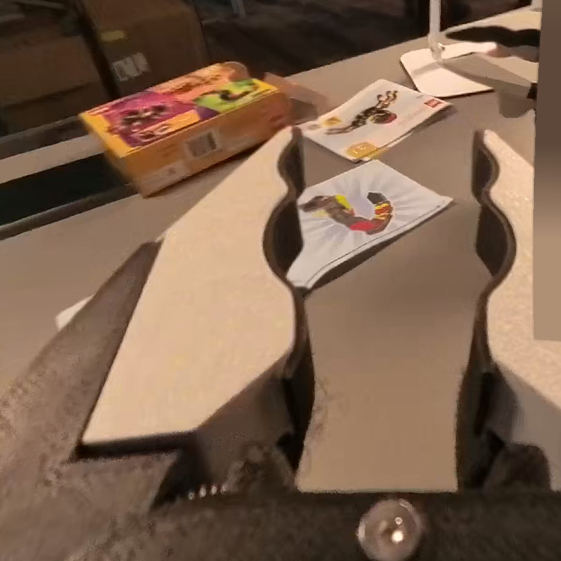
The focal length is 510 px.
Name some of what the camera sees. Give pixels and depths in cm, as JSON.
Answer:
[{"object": "small booklet", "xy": [373, 118], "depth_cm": 49.8}, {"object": "open instruction page", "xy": [366, 209], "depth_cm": 39.1}, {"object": "colourful set box", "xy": [190, 124], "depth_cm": 47.0}]

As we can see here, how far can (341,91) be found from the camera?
1.890 feet

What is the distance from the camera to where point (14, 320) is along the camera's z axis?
397 millimetres

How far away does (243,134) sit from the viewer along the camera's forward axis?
1.620 feet

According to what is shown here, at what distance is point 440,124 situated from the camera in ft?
1.535

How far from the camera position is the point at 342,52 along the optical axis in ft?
9.089

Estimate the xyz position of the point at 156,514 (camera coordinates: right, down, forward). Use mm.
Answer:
(-11, 23, 62)

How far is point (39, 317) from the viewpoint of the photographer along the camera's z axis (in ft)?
1.293

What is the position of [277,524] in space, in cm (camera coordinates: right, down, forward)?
(0.1, 2.3, 5.7)

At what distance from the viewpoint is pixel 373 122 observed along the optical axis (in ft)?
1.615

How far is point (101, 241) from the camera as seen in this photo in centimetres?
44.6
